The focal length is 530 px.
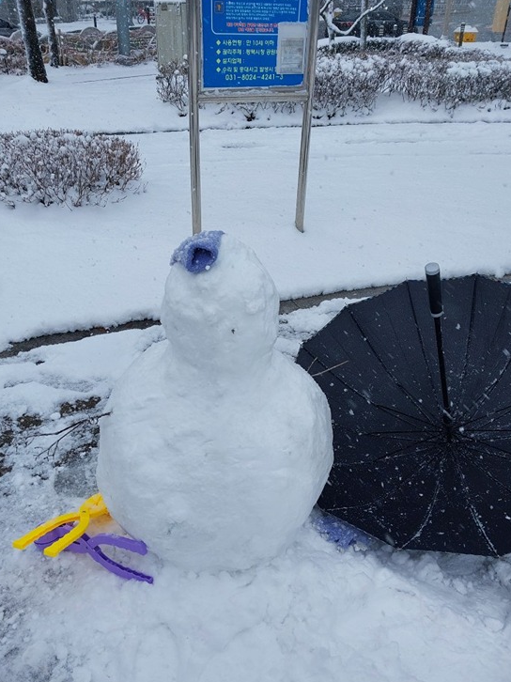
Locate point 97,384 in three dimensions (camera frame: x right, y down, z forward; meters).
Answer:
(-1.00, 0.28, 3.36)

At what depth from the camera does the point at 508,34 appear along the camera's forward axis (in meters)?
26.7

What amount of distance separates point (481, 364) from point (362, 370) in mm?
527

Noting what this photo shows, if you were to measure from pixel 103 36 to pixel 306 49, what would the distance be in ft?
60.2

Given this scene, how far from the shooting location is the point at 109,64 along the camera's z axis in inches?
641

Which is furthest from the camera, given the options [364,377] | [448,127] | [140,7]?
[140,7]

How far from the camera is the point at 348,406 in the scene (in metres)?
2.38

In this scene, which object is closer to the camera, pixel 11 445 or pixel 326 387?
pixel 326 387

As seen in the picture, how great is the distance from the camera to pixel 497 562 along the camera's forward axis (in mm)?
2309

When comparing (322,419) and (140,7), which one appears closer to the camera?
(322,419)

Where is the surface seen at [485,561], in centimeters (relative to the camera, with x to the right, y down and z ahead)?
(102, 98, 233)

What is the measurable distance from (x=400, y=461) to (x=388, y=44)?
1693cm

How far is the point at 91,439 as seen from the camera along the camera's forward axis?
2.98 m

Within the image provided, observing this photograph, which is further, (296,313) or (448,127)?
(448,127)

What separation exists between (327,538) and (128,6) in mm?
18415

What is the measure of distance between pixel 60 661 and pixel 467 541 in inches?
60.5

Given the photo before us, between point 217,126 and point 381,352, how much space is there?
7.51 meters

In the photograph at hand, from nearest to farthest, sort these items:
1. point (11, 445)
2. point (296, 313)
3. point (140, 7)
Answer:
point (11, 445) < point (296, 313) < point (140, 7)

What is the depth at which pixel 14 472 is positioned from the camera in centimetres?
273

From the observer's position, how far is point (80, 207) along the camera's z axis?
555 centimetres

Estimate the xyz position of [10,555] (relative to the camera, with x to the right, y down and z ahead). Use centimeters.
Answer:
(-106, 93, 230)

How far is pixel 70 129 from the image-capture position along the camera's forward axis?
333 inches

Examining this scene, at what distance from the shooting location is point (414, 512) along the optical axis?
1.94 metres
